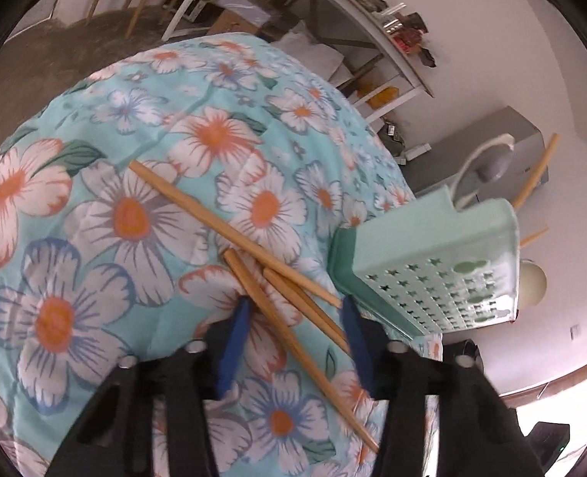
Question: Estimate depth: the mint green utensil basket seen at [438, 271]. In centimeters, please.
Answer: The scene depth at the mint green utensil basket seen at [438, 271] is 13.3 cm.

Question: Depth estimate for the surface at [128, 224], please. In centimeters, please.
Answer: The camera is separated from the surface at [128, 224] by 7.4 cm.

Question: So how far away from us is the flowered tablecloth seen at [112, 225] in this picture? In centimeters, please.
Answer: The camera's distance to the flowered tablecloth seen at [112, 225] comes out to 6.9 cm.

